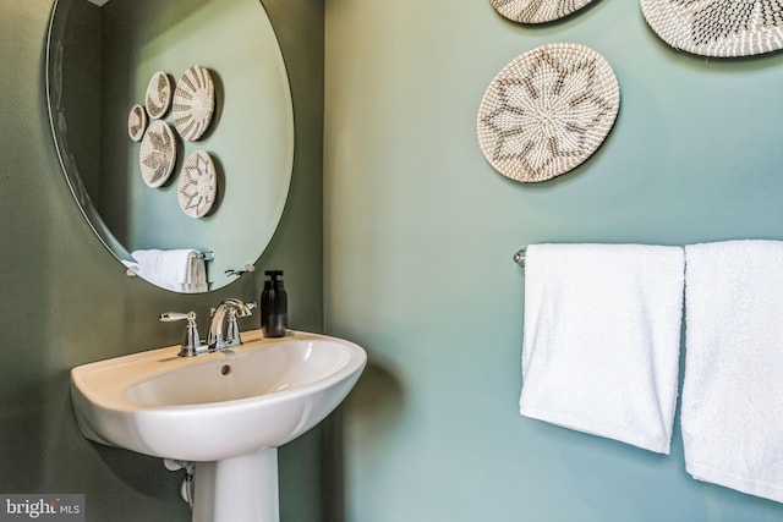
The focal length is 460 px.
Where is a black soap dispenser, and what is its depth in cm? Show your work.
Location: (274, 306)
Opposite edges: (274, 270), (274, 336)
Span in pixels = 336 - 270 = 66 px
Actual span ≈ 16.5 cm
Distance = focal length × actual span / span in pixels = 460 × 16.5 / 66 = 115.0 cm
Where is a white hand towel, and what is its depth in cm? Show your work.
Location: (603, 340)
Opposite edges: (593, 245), (613, 438)
Span in pixels = √((613 - 593)² + (438 - 245)²) = 194 px
Actual span ≈ 37.1 cm
Distance = focal length × actual span / span in pixels = 460 × 37.1 / 194 = 88.0 cm
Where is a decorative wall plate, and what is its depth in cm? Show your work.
Location: (547, 111)
Opposite edges: (489, 161), (606, 61)
Span in pixels = √((606 - 489)² + (161 - 61)²) = 154 px
Actual span ≈ 33.0 cm
Distance = focal length × actual span / span in pixels = 460 × 33.0 / 154 = 98.6 cm
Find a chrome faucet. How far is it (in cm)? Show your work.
Location: (229, 323)
Opposite edges: (212, 351), (239, 300)
Span in pixels = √((239 - 212)² + (351 - 300)²) = 58 px
Actual span ≈ 13.1 cm
Distance = focal length × actual span / span in pixels = 460 × 13.1 / 58 = 103.9 cm
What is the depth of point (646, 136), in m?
0.899
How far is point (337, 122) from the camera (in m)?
1.356
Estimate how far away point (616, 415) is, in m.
0.852
